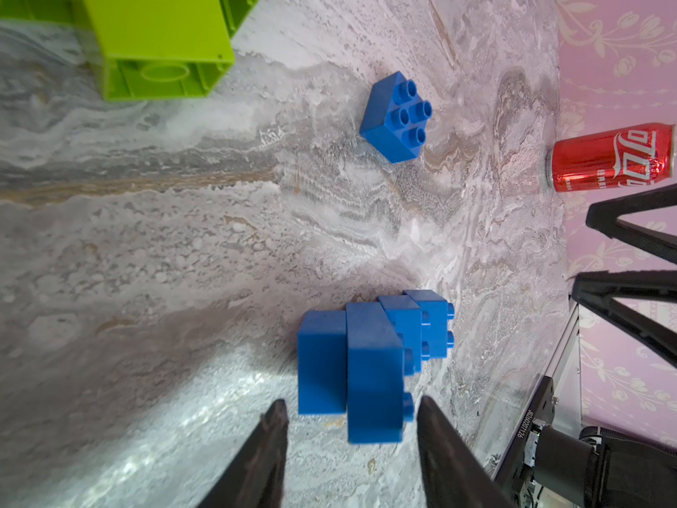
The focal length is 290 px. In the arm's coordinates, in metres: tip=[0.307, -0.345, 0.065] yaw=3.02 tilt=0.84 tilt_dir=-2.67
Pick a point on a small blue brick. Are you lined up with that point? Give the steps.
Small blue brick: pixel (381, 406)
Spot straight below the gripper: (350, 408)
Error right in the image ≈ 0.008 m
Error up in the image ≈ 0.000 m
Image right, in the arm's axes = (cos(yaw), sin(yaw)) = (cos(3.02), sin(3.02)) = (-0.993, 0.121)
Image up, in the arm's axes = (-sin(yaw), cos(yaw)) = (-0.121, -0.993)
Move = error right × image right + error up × image up = 0.008 × (-0.993, 0.121) + 0.000 × (-0.121, -0.993) = (-0.008, 0.001) m
Goal = tip + move = (0.307, -0.345) + (-0.008, 0.001) = (0.299, -0.344) m
Distance to move = √((-0.008)² + 0.001²) = 0.008 m
Lined up (within 0.02 m)? 0.008 < 0.02, so yes
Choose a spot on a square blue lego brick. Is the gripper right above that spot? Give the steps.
Square blue lego brick: pixel (397, 115)
Spot straight below the gripper: (350, 408)
Error right in the image ≈ 0.054 m
Error up in the image ≈ 0.112 m
Image right, in the arm's axes = (cos(yaw), sin(yaw)) = (cos(3.02), sin(3.02)) = (-0.993, 0.121)
Image up, in the arm's axes = (-sin(yaw), cos(yaw)) = (-0.121, -0.993)
Move = error right × image right + error up × image up = 0.054 × (-0.993, 0.121) + 0.112 × (-0.121, -0.993) = (-0.067, -0.105) m
Goal = tip + move = (0.307, -0.345) + (-0.067, -0.105) = (0.240, -0.450) m
Distance to move = √((-0.067)² + (-0.105)²) = 0.125 m
Lined up (within 0.02 m)? 0.125 ≥ 0.02, so no
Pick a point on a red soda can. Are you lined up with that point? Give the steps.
Red soda can: pixel (623, 157)
Spot straight below the gripper: (350, 408)
Error right in the image ≈ 0.385 m
Error up in the image ≈ 0.137 m
Image right, in the arm's axes = (cos(yaw), sin(yaw)) = (cos(3.02), sin(3.02)) = (-0.993, 0.121)
Image up, in the arm's axes = (-sin(yaw), cos(yaw)) = (-0.121, -0.993)
Move = error right × image right + error up × image up = 0.385 × (-0.993, 0.121) + 0.137 × (-0.121, -0.993) = (-0.399, -0.089) m
Goal = tip + move = (0.307, -0.345) + (-0.399, -0.089) = (-0.092, -0.434) m
Distance to move = √((-0.399)² + (-0.089)²) = 0.409 m
Lined up (within 0.02 m)? 0.409 ≥ 0.02, so no
